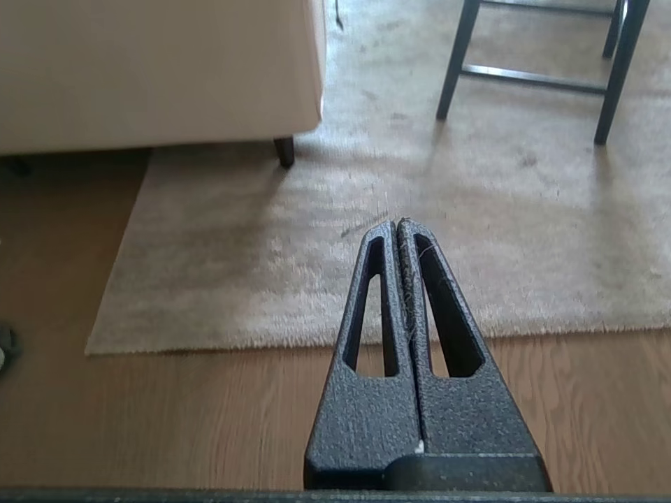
Prompt: What's the distance from my viewpoint to the surface at x=400, y=91 in millimetres?
Response: 1179 millimeters

Prompt: Can you tell how far the surface at x=623, y=311 is from the camera in millimetres?
Response: 766 millimeters

Prompt: The surface at x=142, y=84 vs the surface at x=653, y=70: is the first one nearer the camera?
Response: yep

Prompt: does the surface at x=581, y=114 exceed 710 millimeters in distance from the camera
Response: yep

Prompt: Does the surface at x=562, y=349 fall at a range of less than 370 millimeters from the camera?
Response: nope

Prompt: what's the real distance the surface at x=400, y=91 to the surface at x=581, y=114
Use millimetres.
Response: 455 millimeters

